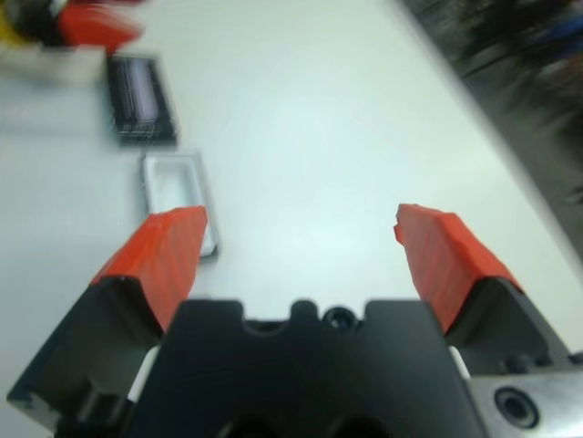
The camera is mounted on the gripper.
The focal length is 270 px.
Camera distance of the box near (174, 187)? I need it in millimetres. 235
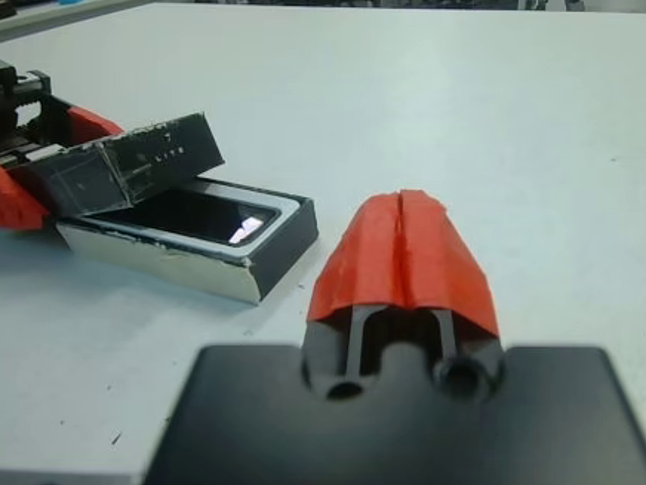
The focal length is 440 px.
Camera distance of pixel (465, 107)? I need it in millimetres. 320
